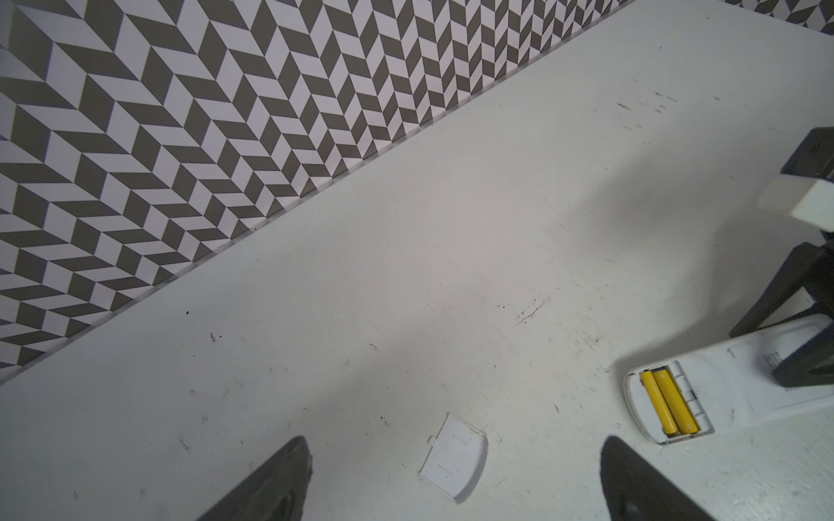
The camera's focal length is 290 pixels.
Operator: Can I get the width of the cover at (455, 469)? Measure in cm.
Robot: 4.1 cm
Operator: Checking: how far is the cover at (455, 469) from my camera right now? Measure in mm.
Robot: 230 mm
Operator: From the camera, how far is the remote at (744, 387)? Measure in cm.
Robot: 22.4 cm
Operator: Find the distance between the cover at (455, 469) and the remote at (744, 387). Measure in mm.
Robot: 229 mm
